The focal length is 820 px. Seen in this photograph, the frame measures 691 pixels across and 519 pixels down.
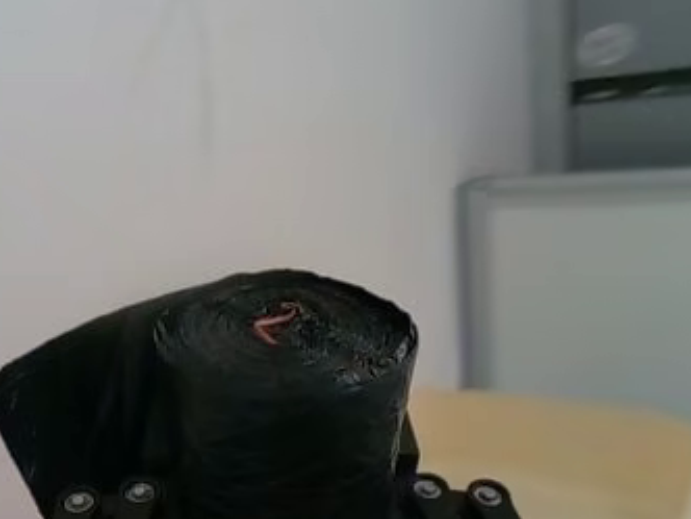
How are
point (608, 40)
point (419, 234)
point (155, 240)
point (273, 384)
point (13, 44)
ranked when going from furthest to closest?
point (608, 40), point (419, 234), point (155, 240), point (13, 44), point (273, 384)

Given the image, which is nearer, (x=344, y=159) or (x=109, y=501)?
(x=109, y=501)

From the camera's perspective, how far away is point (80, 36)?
447mm

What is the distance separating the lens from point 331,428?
5.39 inches

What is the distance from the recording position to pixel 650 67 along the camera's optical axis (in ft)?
4.151

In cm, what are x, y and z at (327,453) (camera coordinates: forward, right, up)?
(13.7, -0.3, -3.3)

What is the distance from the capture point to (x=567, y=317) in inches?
40.21

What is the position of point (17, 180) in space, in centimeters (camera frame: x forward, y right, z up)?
(41.5, -16.9, 4.1)

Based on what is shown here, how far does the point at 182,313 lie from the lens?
0.148 metres

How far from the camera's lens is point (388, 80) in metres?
0.759

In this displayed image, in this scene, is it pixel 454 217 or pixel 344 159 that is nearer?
pixel 344 159

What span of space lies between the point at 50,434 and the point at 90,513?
0.020 meters

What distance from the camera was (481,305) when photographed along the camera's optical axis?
1.008 meters

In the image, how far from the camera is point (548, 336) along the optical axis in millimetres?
1033

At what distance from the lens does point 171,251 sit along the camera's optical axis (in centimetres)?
52.2

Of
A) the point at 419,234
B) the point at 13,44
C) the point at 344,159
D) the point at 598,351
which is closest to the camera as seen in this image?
the point at 13,44

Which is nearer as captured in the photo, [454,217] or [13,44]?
[13,44]

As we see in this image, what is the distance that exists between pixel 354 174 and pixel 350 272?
8.4 cm

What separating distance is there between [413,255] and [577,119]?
576mm

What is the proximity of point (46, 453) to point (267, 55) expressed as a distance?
0.486m

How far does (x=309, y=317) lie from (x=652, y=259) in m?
0.894

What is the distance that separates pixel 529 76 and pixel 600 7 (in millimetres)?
292

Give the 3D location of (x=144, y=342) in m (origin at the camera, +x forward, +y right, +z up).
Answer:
(0.152, -0.038, -0.016)
